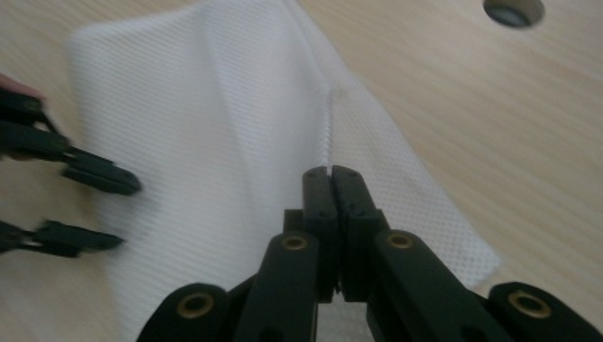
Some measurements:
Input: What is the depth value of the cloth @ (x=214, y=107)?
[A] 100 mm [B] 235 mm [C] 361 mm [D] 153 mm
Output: B
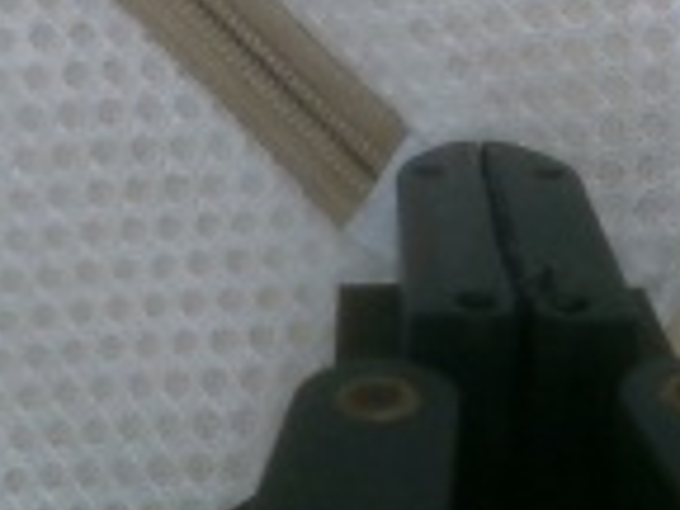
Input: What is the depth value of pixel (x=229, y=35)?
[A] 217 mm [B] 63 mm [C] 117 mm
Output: C
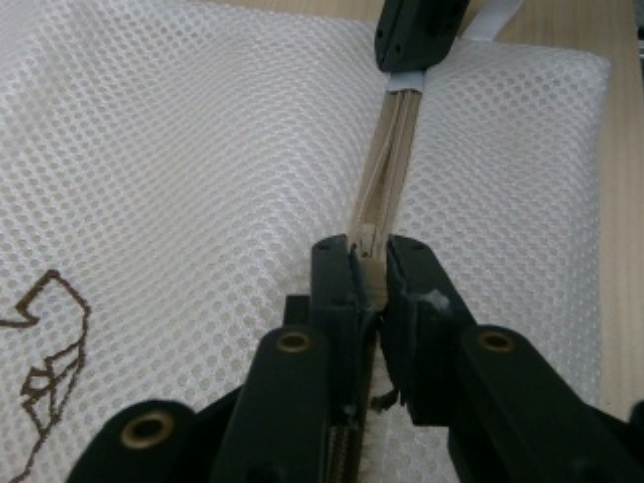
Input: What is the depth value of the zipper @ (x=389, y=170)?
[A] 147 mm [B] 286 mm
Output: A
